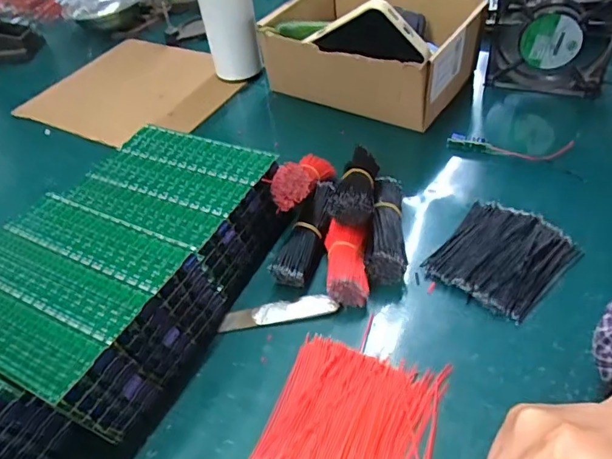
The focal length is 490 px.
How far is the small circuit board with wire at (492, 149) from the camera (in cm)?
48.7
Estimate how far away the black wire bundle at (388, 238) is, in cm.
41.4
